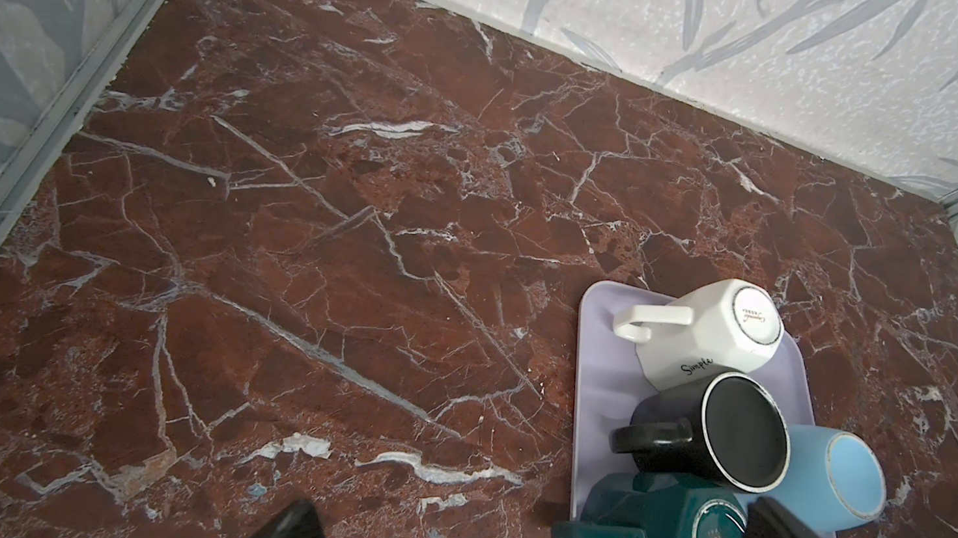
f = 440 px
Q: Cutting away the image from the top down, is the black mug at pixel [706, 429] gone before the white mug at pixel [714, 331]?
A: no
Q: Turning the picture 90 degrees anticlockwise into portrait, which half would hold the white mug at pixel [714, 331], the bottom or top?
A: top
